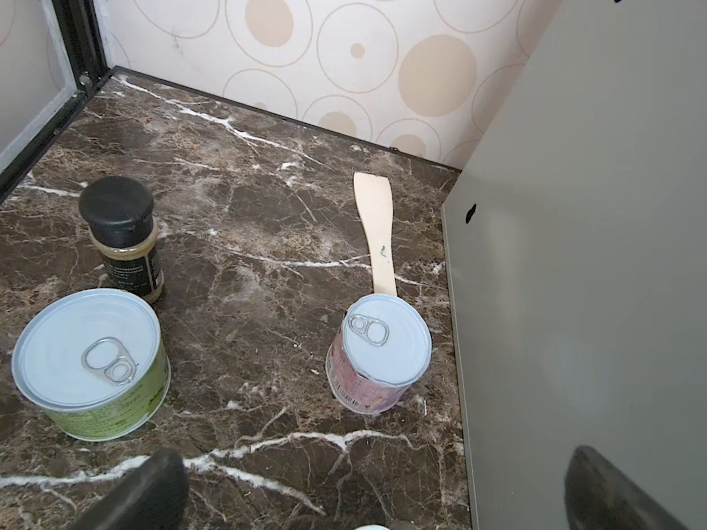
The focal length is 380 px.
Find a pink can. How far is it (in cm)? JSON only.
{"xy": [380, 350], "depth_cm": 29.6}
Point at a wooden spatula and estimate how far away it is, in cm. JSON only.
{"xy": [373, 187], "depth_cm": 49.0}
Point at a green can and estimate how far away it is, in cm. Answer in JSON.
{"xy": [91, 362], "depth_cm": 23.2}
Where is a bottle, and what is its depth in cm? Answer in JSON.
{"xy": [114, 201], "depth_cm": 24.6}
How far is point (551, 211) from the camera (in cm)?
29.0
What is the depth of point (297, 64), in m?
0.506
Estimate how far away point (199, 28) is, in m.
0.477
